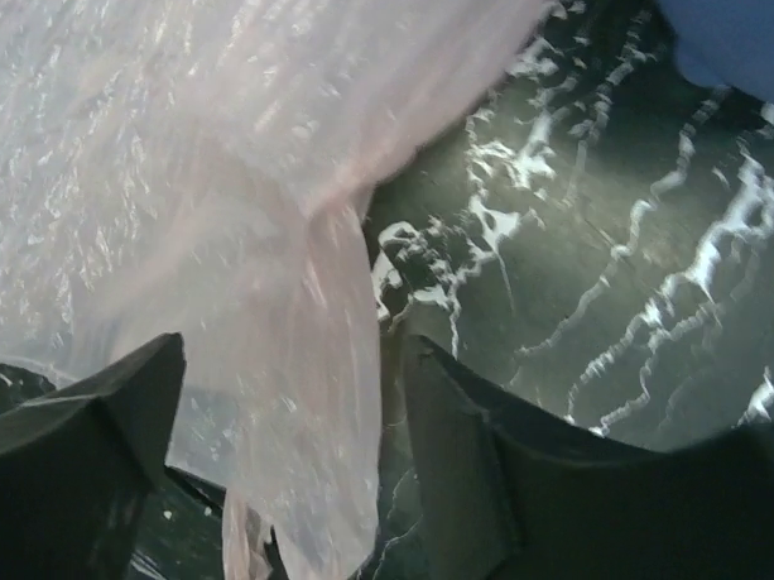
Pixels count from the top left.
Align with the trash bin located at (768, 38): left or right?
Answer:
Right.
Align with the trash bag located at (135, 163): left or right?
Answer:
Left.
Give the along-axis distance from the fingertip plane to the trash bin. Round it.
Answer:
0.11 m.
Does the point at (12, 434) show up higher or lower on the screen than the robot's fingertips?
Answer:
Lower.
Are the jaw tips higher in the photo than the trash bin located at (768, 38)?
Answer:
No.
